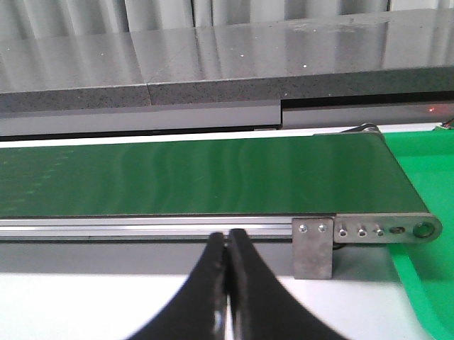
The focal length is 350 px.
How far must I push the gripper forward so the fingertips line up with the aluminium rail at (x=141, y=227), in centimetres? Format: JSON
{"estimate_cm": 17.3}
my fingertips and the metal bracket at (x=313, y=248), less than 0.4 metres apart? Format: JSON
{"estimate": true}
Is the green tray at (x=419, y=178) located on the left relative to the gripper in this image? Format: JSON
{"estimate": false}
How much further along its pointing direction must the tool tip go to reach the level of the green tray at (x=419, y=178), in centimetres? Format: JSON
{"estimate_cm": 29.1}
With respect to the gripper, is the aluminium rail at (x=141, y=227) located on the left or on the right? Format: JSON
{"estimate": "left"}
